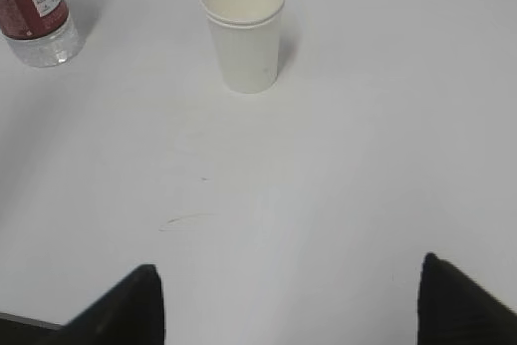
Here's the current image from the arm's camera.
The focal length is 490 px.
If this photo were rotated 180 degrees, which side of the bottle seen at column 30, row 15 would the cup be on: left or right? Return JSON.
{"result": "left"}
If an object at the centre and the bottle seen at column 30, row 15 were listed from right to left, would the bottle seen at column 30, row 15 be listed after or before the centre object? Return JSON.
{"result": "after"}
